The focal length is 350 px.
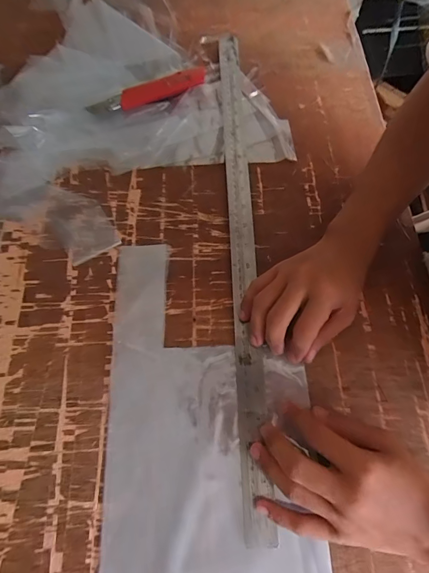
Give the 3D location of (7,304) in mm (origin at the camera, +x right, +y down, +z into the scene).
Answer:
(-217, 19, 365)

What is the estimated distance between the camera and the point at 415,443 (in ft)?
1.037

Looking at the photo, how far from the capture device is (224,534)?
0.286m

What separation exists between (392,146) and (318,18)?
36.5 centimetres

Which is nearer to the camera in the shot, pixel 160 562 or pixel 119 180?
pixel 160 562

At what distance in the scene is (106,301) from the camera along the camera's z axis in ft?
1.202

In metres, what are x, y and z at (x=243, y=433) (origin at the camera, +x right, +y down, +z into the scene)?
(0.026, 0.133, 0.316)

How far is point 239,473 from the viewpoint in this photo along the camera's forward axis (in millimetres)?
304

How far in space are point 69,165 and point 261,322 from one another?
0.999 feet

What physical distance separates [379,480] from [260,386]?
0.388 ft

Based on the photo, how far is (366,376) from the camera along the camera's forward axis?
0.341m

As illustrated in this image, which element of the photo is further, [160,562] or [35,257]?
[35,257]

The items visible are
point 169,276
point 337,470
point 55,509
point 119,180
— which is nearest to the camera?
point 337,470

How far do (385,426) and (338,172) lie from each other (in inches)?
11.85

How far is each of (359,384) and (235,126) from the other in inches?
13.73

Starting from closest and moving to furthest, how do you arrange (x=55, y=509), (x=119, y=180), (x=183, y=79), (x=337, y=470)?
(x=337, y=470), (x=55, y=509), (x=119, y=180), (x=183, y=79)

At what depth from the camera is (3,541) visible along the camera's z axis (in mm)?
286

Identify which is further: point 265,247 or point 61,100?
point 61,100

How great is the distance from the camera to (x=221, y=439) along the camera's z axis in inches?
12.39

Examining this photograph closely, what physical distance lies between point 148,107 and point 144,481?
0.434 m

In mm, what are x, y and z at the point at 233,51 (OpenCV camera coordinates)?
(28, -349, 516)

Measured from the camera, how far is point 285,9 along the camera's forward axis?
1.878 ft

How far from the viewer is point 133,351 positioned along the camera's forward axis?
0.344 m
